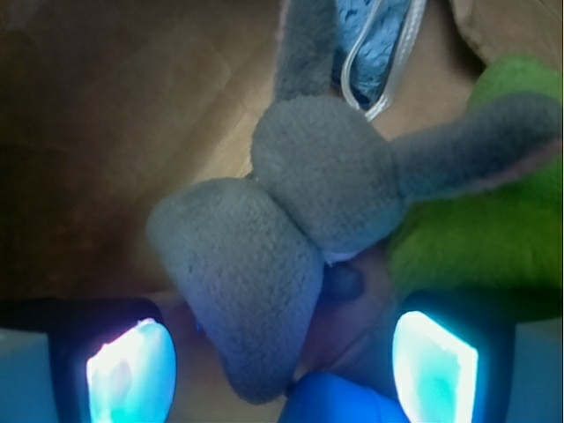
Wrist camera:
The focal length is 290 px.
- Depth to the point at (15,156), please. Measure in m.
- 0.071 metres
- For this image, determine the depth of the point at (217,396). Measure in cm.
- 8.4 centimetres
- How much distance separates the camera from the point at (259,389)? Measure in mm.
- 61 millimetres
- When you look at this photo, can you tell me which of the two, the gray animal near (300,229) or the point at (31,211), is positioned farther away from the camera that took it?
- the point at (31,211)
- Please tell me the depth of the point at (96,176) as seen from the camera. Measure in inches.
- 3.5 inches
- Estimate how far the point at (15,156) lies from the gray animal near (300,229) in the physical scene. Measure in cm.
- 7.6 centimetres
